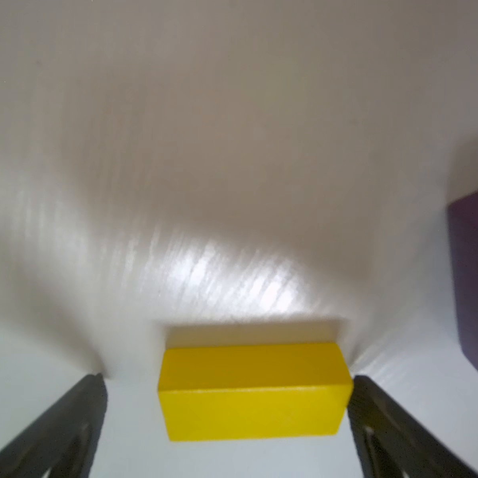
(1) How long would the yellow block be if I held it up to a ruler?
Solution: 2.3 inches
(2) Give me the width of the yellow block, please.
Solution: 1.2 inches
